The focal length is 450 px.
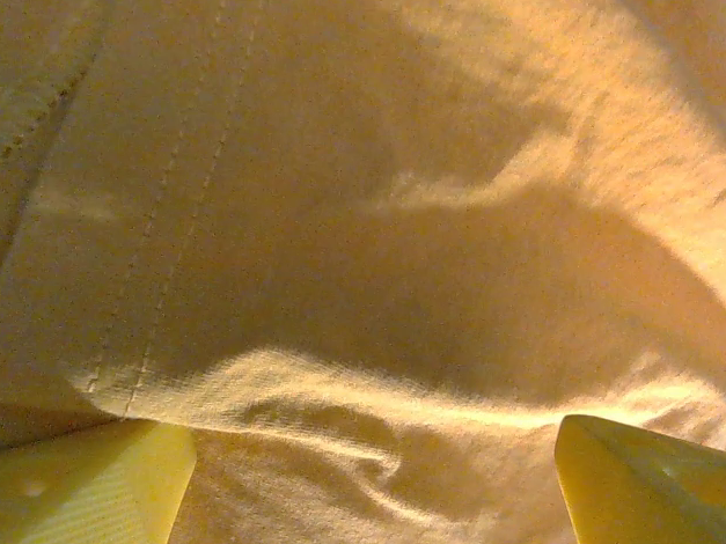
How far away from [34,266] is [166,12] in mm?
49

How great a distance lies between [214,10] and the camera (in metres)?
0.079

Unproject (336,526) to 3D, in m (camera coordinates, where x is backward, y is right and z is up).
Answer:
(-0.111, -0.007, -0.063)

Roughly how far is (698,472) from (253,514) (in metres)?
0.087

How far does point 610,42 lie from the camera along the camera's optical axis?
0.366ft

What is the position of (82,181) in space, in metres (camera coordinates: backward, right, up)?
(-0.076, -0.048, 0.015)

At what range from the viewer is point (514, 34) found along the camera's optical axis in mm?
101

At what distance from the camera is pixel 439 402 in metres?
0.107

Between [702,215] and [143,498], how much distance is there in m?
0.165

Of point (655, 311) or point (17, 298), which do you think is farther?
point (655, 311)

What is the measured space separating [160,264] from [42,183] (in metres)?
0.023

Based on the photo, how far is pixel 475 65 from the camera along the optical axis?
3.91 inches

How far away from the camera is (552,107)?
0.109 meters

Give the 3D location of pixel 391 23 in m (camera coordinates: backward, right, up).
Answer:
(-0.091, 0.006, 0.050)

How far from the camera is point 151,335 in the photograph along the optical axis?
8.1 cm

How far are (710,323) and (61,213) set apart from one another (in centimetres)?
18.5

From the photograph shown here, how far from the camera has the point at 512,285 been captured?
11.5cm

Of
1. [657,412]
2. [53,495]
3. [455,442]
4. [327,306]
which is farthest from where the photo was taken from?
[657,412]

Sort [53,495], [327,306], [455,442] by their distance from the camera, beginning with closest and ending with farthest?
[53,495], [327,306], [455,442]

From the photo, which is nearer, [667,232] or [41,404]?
[41,404]

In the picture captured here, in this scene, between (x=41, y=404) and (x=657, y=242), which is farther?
(x=657, y=242)

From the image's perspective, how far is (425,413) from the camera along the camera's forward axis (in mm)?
109
